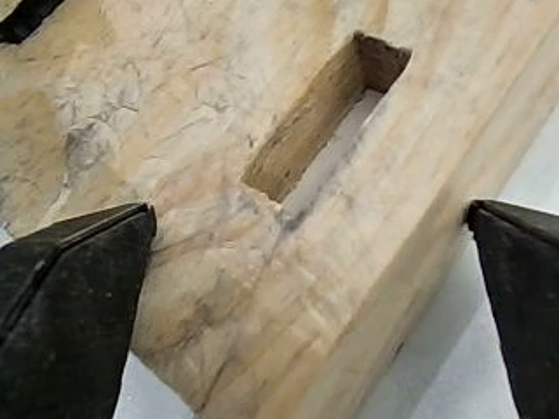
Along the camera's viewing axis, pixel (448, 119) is 9 centimeters out.
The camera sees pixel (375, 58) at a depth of 11 centimeters.
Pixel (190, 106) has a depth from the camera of 11 centimeters.
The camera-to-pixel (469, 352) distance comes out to 9 centimeters.
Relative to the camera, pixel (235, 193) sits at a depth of 10 centimeters.
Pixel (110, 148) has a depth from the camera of 11 centimeters.
